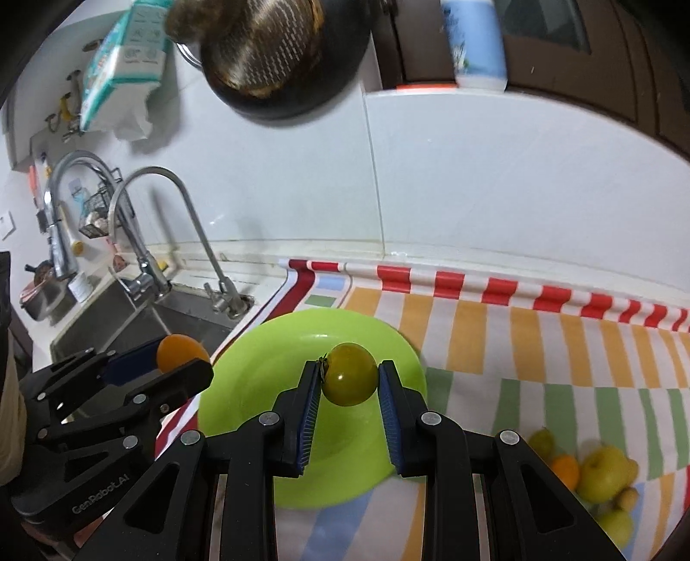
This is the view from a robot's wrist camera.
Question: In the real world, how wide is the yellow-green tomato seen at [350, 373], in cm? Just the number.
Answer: 2.3

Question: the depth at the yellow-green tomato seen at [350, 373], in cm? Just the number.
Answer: 10.8

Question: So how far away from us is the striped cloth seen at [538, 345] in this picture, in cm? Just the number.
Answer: 23.7

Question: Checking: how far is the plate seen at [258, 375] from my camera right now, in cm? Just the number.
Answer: 26.5

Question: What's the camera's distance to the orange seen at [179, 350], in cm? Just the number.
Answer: 13.1

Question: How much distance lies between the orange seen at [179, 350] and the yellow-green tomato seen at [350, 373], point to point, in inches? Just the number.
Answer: 4.0

